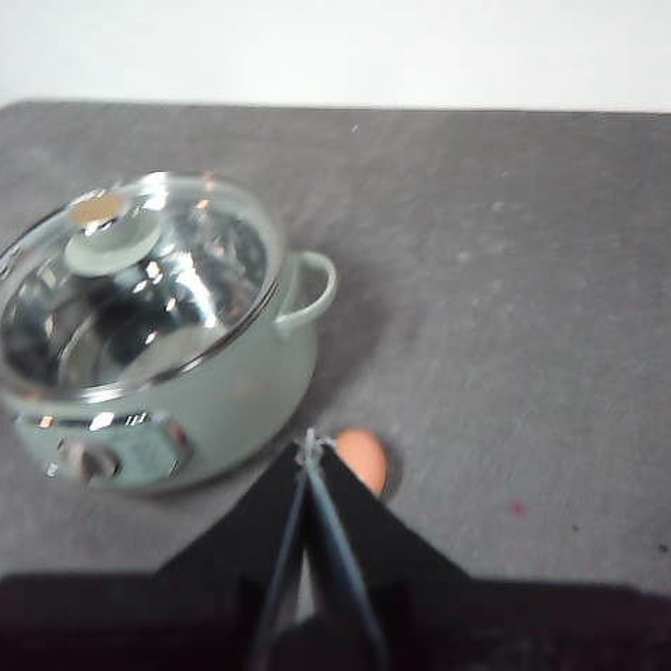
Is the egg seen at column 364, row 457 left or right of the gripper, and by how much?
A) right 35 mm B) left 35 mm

A)

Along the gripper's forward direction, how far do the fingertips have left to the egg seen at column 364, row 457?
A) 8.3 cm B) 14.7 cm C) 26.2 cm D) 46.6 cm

C)

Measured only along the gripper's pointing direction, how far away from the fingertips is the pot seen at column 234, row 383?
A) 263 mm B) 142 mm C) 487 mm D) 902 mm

A)

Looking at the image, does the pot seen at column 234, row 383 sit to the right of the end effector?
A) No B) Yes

A)

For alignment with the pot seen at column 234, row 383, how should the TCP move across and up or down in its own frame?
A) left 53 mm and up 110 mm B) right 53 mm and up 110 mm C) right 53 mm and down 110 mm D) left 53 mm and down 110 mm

D)

